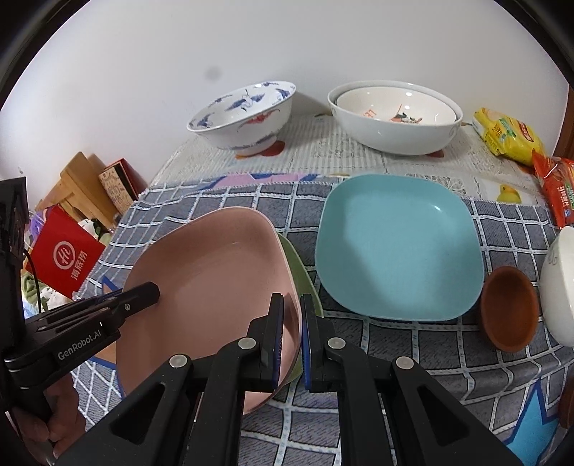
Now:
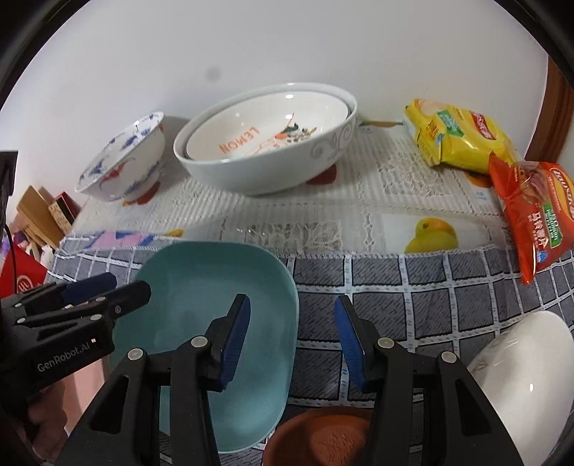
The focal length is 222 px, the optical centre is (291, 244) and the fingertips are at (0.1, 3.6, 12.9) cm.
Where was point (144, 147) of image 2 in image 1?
[285, 105]
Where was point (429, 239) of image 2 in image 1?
[507, 196]
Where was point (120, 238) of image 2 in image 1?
[262, 178]
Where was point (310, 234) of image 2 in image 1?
[448, 183]
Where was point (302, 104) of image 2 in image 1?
[415, 101]
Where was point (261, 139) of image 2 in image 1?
[382, 119]
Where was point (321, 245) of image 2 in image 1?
[456, 191]
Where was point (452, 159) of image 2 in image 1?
[510, 152]
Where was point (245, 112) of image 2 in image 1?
[373, 95]
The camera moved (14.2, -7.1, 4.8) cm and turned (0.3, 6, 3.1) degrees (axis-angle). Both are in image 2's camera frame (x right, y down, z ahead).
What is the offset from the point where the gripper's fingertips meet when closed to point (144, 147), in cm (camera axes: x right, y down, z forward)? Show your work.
Match in image 1: (285, 105)
Lens distortion: too large to triangulate
Depth ≈ 21.2 cm
Right of the camera ≈ -18.4 cm
Down from the camera ≈ -12.2 cm
Offset = (right, down, depth) − fingertips = (-18.4, -12.2, 21.2) − (0.1, 3.6, 12.9) = (-18.5, -15.8, 8.3) cm
Between the fingers? no
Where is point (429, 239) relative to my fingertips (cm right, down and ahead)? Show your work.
Match in image 1: (507, 196)
Lens distortion: too large to triangulate
Depth ≈ 15.2 cm
Right of the camera ≈ 11.0 cm
Down from the camera ≈ -0.4 cm
Offset = (right, down, depth) − fingertips = (11.0, -0.4, 15.2) − (0.1, 3.6, 12.9) = (10.9, -4.0, 2.3) cm
Between the fingers? no
